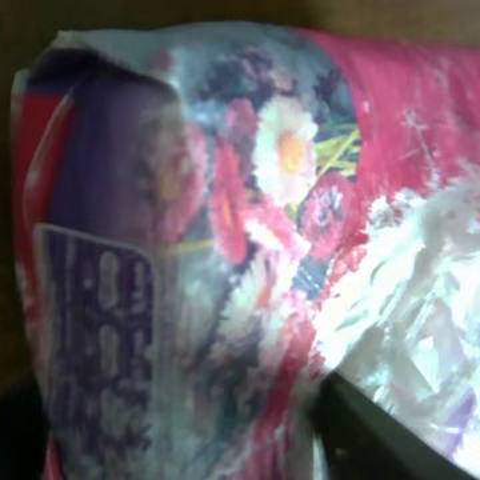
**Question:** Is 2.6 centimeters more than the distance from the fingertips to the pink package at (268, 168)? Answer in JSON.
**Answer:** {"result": false}

